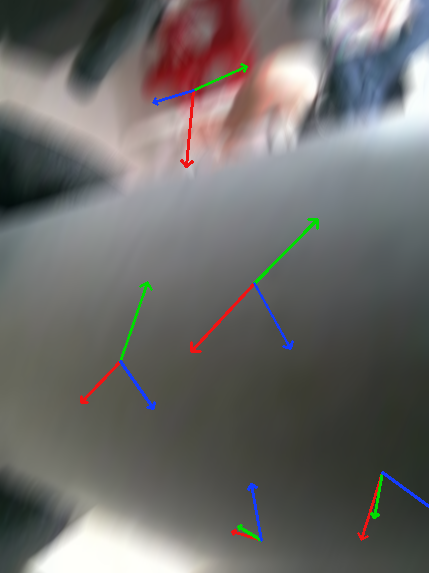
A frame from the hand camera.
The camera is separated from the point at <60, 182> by 6.4 cm.
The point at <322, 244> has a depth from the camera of 4.0 cm.
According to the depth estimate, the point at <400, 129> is 4.3 cm from the camera.
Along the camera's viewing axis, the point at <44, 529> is 6.3 cm out.
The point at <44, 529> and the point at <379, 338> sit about 6.5 cm from each other.
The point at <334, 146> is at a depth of 4.7 cm.
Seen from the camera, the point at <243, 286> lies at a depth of 4.3 cm.
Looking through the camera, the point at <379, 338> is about 3.7 cm away.
